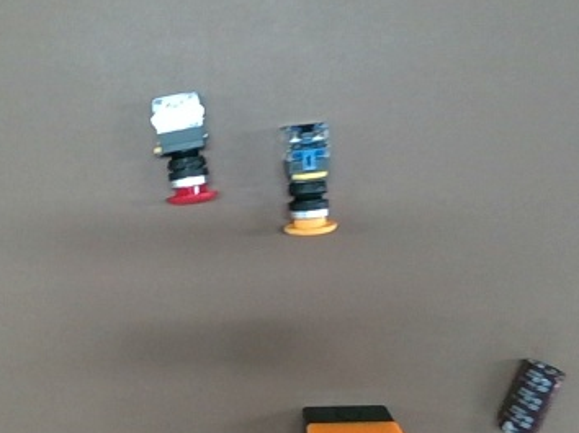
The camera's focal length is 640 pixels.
### Tell me if the yellow-capped button near [305, 182] is nearer to the camera than 40 in. Answer yes or no.
Yes

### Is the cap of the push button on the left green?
No, the cap of the push button on the left is red.

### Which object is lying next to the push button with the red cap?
Another push button, with a yellow-orange cap, is lying next to it.

### If I'm looking through this camera, how far away is the point at [188, 203]?
18.4 in

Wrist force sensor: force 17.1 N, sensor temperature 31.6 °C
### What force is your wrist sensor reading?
Your wrist sensor's reading is 17.1 N.

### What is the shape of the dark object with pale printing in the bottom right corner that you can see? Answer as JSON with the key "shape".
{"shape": "cylinder"}

### distance camera the black cylinder near [529, 401]
20.5 in

